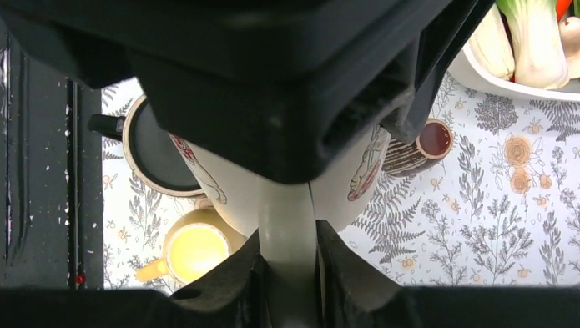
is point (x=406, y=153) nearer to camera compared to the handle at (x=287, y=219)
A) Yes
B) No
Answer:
B
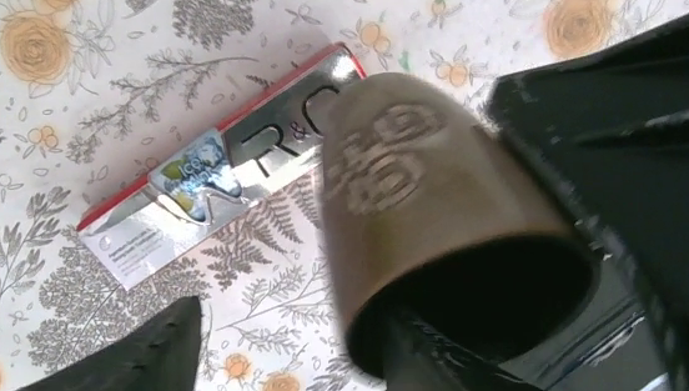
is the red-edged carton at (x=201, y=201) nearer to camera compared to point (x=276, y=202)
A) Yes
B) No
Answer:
A
